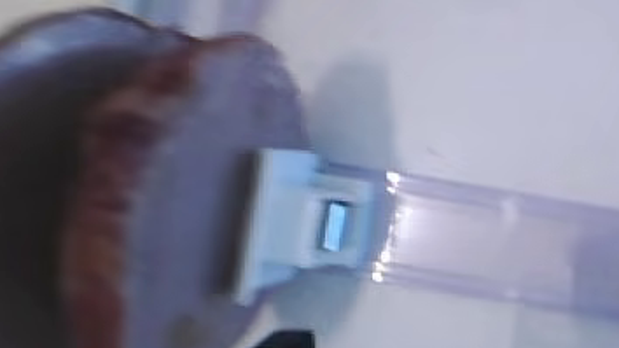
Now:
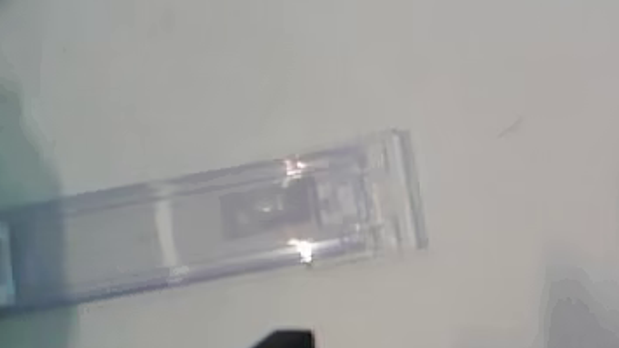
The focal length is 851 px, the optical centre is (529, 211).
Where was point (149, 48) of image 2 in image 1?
out of view
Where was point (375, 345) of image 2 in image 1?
out of view
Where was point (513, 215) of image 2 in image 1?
out of view
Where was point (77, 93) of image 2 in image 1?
out of view
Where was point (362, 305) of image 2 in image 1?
out of view
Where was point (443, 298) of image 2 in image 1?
out of view
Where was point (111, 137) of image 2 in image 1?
out of view
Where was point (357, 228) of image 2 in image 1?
out of view
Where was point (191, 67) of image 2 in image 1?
out of view
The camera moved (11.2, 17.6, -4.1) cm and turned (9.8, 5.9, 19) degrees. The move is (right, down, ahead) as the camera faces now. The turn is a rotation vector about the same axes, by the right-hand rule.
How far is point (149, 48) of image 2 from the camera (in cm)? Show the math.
Same point in image 1: out of view, so can't triangulate
Depth by eye ≈ 28.4 cm
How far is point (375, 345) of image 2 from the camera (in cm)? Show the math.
Same point in image 1: out of view, so can't triangulate
Depth by eye ≈ 27.3 cm
